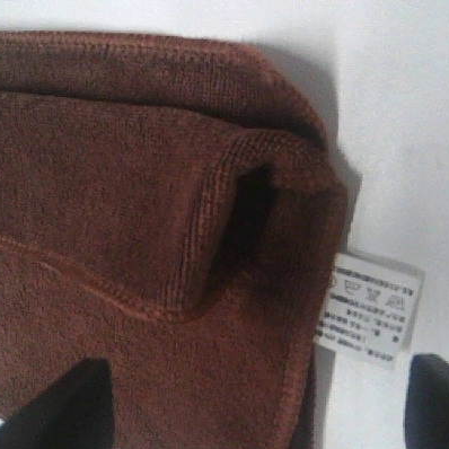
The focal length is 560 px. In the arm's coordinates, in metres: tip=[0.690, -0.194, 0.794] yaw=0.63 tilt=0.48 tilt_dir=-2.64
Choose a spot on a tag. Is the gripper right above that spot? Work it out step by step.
Tag: at (370, 304)
Going straight down, the gripper lands at: (307, 341)
Offset right in the image: about 0.014 m
Offset up in the image: about 0.009 m
Image right, in the arm's axes = (cos(yaw), sin(yaw)) = (cos(0.63), sin(0.63)) = (0.808, 0.589)
Image up, in the arm's axes = (-sin(yaw), cos(yaw)) = (-0.589, 0.808)
Move = offset right * image right + offset up * image up = 0.014 * (0.808, 0.589) + 0.009 * (-0.589, 0.808) = (0.006, 0.016) m
New position = tip + move = (0.690, -0.194) + (0.006, 0.016) = (0.696, -0.178) m
Distance to move = sqrt(0.006^2 + 0.016^2) = 0.017 m
Lined up (within 0.02 m)? 0.017 < 0.02, so yes
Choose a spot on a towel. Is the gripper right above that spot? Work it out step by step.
Towel: at (149, 163)
Going straight down, the gripper lands at: (307, 341)
Offset right in the image: about -0.045 m
Offset up in the image: about 0.043 m
Image right, in the arm's axes = (cos(yaw), sin(yaw)) = (cos(0.63), sin(0.63)) = (0.808, 0.589)
Image up, in the arm's axes = (-sin(yaw), cos(yaw)) = (-0.589, 0.808)
Move = offset right * image right + offset up * image up = -0.045 * (0.808, 0.589) + 0.043 * (-0.589, 0.808) = (-0.062, 0.008) m
New position = tip + move = (0.690, -0.194) + (-0.062, 0.008) = (0.628, -0.186) m
Distance to move = sqrt((-0.062)^2 + 0.008^2) = 0.063 m
Lined up (within 0.02 m)? 0.063 >= 0.02, so no
